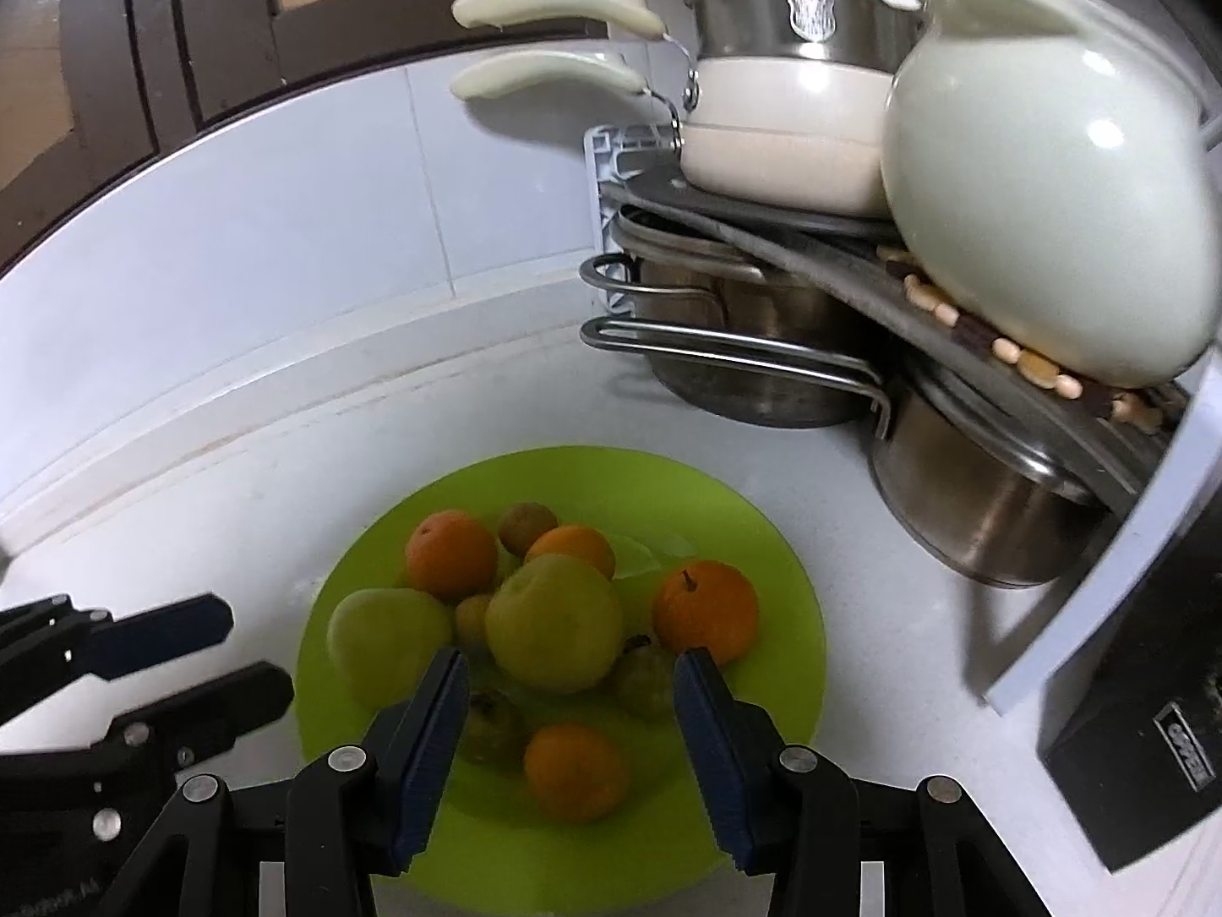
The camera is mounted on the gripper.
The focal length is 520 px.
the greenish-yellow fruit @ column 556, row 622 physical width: 4.6 cm.
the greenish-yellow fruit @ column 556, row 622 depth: 16.9 cm.
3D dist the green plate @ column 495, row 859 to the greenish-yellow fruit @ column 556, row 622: 8.5 cm.
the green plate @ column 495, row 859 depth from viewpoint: 14.5 cm.
